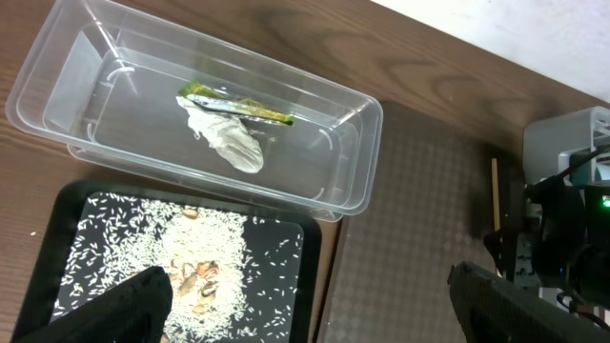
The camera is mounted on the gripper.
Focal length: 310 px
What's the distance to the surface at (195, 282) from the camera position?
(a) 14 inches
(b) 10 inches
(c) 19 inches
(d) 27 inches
a
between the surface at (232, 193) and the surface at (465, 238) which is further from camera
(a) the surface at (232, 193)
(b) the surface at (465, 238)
b
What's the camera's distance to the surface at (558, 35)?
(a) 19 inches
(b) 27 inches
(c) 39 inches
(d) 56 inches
a
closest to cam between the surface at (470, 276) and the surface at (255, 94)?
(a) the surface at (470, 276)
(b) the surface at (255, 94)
a
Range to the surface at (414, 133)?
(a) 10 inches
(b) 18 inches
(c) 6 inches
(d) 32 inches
b
